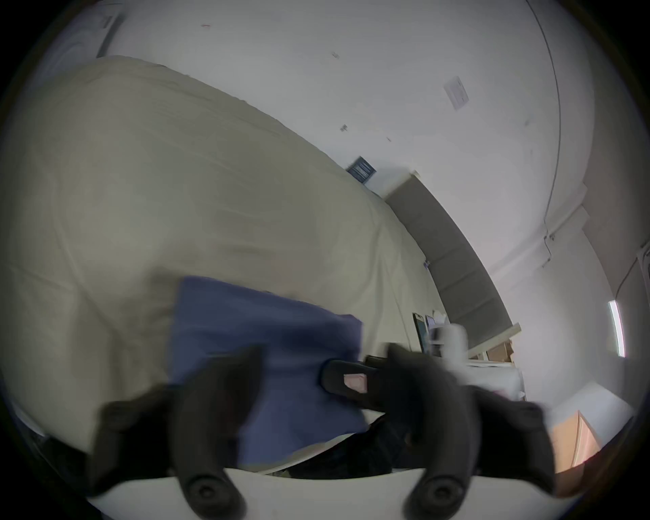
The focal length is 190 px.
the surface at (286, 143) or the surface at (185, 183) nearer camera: the surface at (185, 183)
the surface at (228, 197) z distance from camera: 293 millimetres
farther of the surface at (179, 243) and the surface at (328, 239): the surface at (328, 239)
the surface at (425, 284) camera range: 834 millimetres
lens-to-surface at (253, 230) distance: 297 millimetres
